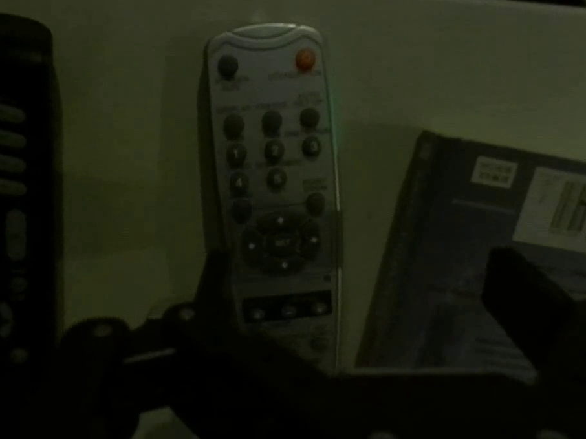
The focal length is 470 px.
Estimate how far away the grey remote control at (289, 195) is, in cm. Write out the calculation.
Real size ≈ 4.3 cm
Edges: (219, 203), (339, 191)
Apparent size = √((339 - 219)² + (203 - 191)²) = 121 px
Distance from the camera = focal length · real size / apparent size = 470 · 4.3 / 121 = 16.7 cm
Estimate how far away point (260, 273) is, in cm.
17.3
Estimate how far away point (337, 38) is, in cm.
17.2
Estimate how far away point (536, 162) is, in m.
0.164
